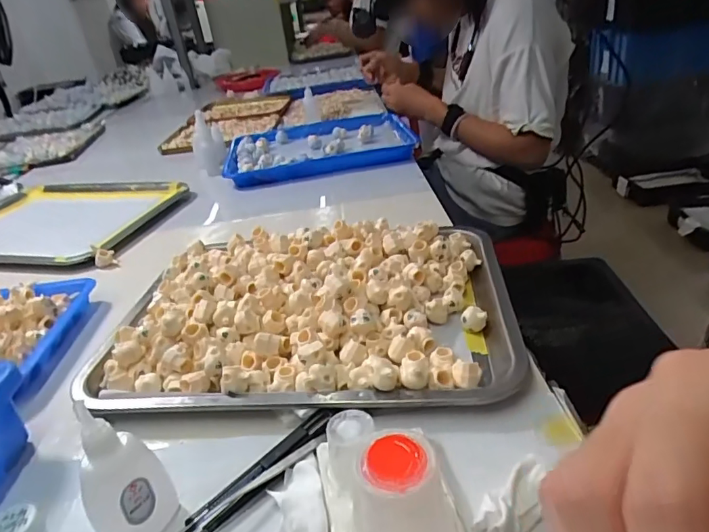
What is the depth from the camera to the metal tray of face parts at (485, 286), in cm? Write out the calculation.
Opposite edges: (71, 380), (529, 369)
Physical size across the view ≈ 41.8 cm
Apparent size = sqrt((529 - 71)^2 + (380 - 369)^2) = 458 px
Focal length ≈ 490 px
Distance = focal length * physical size / apparent size = 490 * 41.8 / 458 = 44.7 cm
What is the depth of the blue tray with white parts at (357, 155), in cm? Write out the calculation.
Opposite edges: (223, 165), (414, 133)
Physical size across the view ≈ 35.6 cm
Apparent size = sqrt((414 - 223)^2 + (165 - 133)^2) = 194 px
Distance = focal length * physical size / apparent size = 490 * 35.6 / 194 = 89.9 cm
